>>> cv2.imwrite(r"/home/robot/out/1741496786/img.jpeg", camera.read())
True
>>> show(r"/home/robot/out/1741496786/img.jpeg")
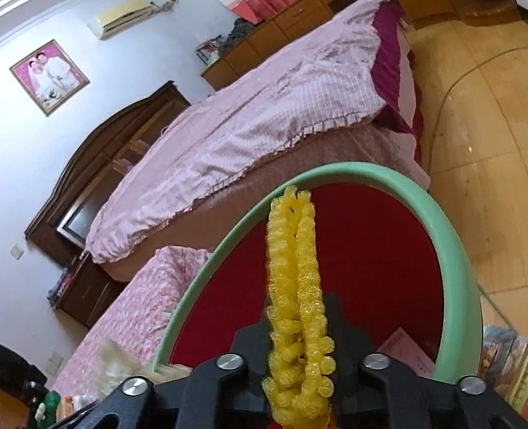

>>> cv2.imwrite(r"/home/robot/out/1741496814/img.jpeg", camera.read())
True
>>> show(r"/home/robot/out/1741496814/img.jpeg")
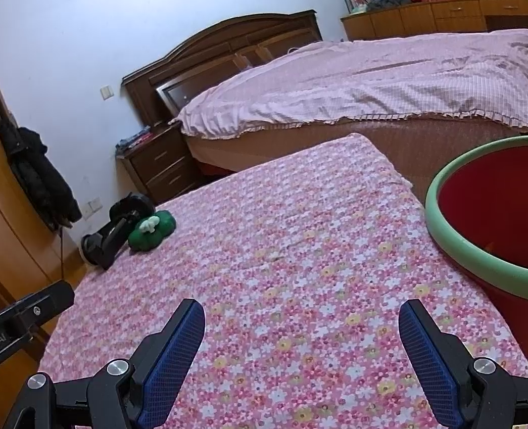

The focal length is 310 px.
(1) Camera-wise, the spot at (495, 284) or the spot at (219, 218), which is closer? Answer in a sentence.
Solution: The spot at (495, 284) is nearer the lens.
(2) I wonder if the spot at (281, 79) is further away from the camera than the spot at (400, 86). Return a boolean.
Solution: true
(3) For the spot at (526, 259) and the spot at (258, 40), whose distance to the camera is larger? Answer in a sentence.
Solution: The spot at (258, 40) is farther.
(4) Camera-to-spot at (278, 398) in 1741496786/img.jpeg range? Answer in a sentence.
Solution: I'd say 2.8 inches.
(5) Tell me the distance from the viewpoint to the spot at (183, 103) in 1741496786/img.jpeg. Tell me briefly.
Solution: 119.6 inches.
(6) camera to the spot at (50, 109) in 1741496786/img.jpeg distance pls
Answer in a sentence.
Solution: That's 82.8 inches.
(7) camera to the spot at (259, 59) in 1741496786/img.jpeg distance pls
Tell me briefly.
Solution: Estimated at 118.3 inches.
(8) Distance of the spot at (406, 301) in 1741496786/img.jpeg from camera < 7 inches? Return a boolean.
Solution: false
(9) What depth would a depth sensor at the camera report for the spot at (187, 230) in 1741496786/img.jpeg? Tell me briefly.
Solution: Approximately 42.5 inches.
